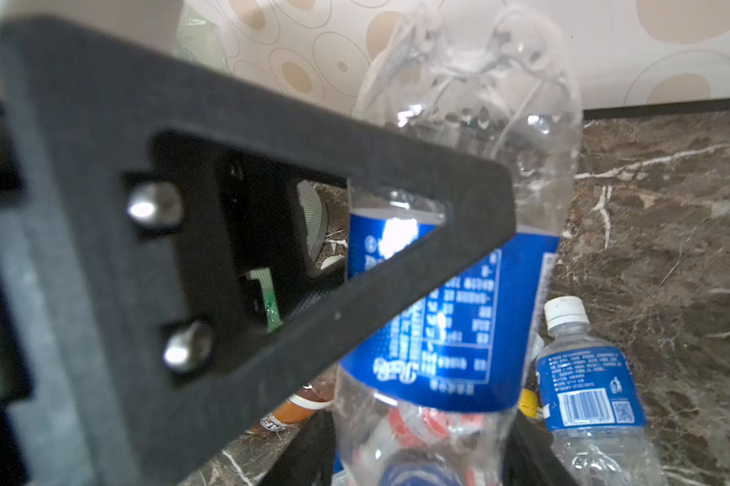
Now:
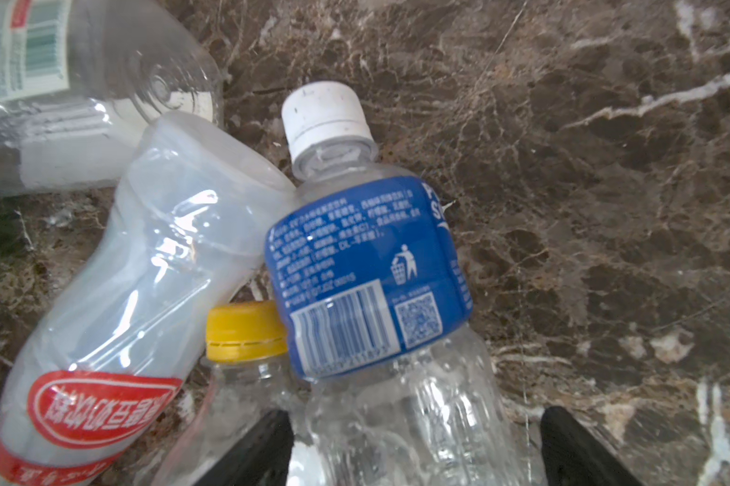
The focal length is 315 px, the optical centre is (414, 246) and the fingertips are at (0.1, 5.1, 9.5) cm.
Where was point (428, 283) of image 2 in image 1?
[627, 397]
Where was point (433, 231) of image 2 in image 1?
[627, 375]
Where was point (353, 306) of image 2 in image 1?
[592, 396]
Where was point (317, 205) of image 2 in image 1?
[576, 351]
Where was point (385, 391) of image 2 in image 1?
[605, 442]
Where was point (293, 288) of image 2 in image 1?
[561, 382]
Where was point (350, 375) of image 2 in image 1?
[591, 428]
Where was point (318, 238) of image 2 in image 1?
[577, 364]
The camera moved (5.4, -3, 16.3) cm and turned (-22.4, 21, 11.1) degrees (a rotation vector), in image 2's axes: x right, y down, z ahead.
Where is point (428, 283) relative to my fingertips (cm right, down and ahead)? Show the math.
Same point in image 1: (627, 397)
Lens distortion: small
With the camera's turn undone = (627, 397) rotated by (22.4, -21, -11.1) degrees = (486, 228)
Disparity in x = 486 - 428 = 58 px
Pixels from centre = 486 - 414 = 72 px
Depth = (focal length * move right - pixels from centre * move ahead) / disparity = (315 * 5.4 - 72 * 16.3) / 58 = (1701 - 1173.6) / 58 = 527.4 / 58 = 9.1 cm
Right of the camera = (x - centre x) * depth / focal length = (428 - 414) * 9.1 / 315 = 0.4 cm
Down from the camera = (y - centre y) * depth / focal length = (283 - 246) * 9.1 / 315 = 1.1 cm
From the fingertips = (right, down, depth) - fingertips = (0.4, 1.1, 9.1) - (0.1, 5.1, 9.5) = (0.3, -4.0, -0.4) cm
Would closing now pinch that exact spot? no
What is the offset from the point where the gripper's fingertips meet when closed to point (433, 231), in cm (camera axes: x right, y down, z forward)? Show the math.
Same point in image 1: (627, 375)
Lens distortion: small
With the camera's turn undone = (627, 375) rotated by (22.4, -21, -11.1) degrees = (486, 212)
Disparity in x = 486 - 433 = 53 px
Pixels from centre = 486 - 414 = 72 px
Depth = (focal length * move right - pixels from centre * move ahead) / disparity = (315 * 5.4 - 72 * 16.3) / 53 = (1701 - 1173.6) / 53 = 527.4 / 53 = 10.0 cm
Right of the camera = (x - centre x) * depth / focal length = (433 - 414) * 10.0 / 315 = 0.6 cm
Down from the camera = (y - centre y) * depth / focal length = (231 - 246) * 10.0 / 315 = -0.5 cm
From the fingertips = (right, down, depth) - fingertips = (0.6, -0.5, 10.0) - (0.1, 5.1, 9.5) = (0.5, -5.6, 0.5) cm
Would closing now pinch that exact spot? no
